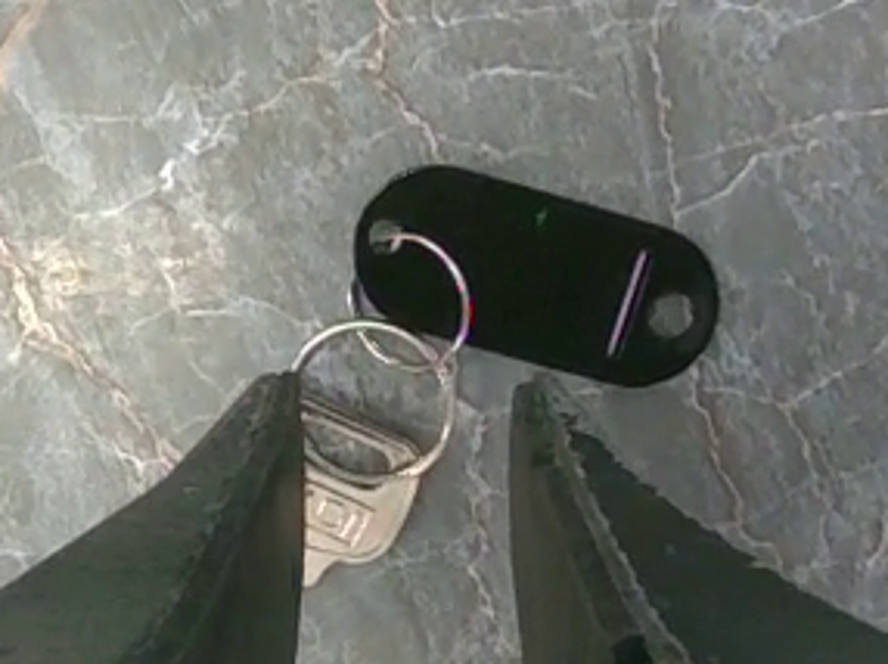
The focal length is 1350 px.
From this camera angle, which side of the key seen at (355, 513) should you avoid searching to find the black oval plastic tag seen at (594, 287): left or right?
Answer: left
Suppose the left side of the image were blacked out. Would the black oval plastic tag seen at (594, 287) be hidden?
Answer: no
